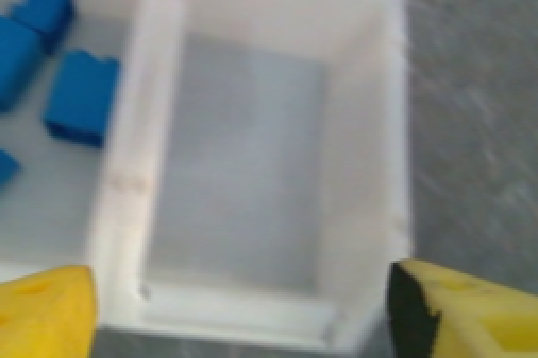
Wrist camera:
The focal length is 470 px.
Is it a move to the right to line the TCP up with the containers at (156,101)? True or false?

false

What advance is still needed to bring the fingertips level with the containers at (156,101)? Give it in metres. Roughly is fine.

0.11

